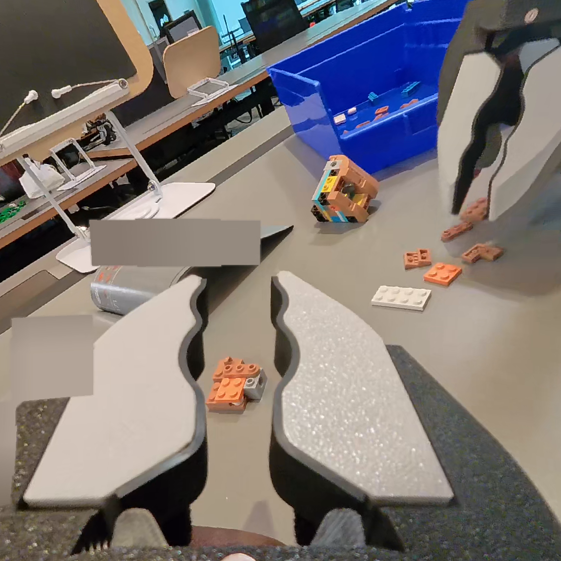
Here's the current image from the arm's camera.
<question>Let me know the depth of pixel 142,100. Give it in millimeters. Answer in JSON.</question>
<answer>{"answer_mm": 2438}</answer>
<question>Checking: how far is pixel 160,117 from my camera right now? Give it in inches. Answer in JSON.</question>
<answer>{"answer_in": 83.6}</answer>
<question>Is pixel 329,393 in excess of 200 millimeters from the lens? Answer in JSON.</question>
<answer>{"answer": false}</answer>
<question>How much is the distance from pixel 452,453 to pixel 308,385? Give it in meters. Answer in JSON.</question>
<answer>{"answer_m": 0.028}</answer>
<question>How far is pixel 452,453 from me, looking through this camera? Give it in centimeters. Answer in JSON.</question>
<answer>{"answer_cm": 7.1}</answer>
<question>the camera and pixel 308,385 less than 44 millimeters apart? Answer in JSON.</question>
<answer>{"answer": false}</answer>
